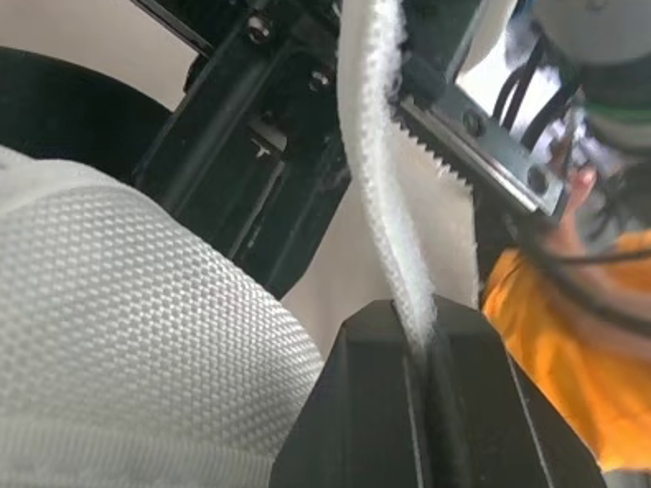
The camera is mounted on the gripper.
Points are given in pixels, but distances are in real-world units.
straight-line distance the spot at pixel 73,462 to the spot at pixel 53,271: 0.023 m.
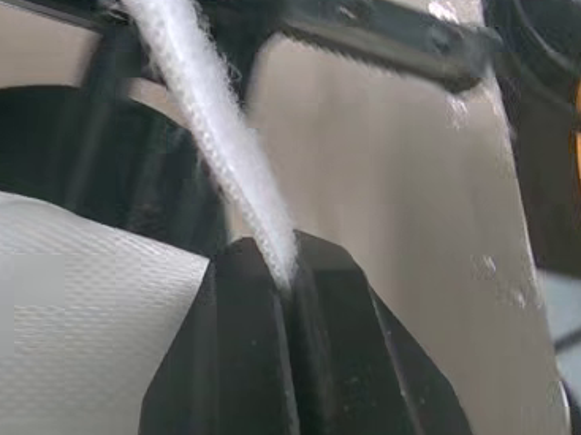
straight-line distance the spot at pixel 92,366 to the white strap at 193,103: 0.040 m.
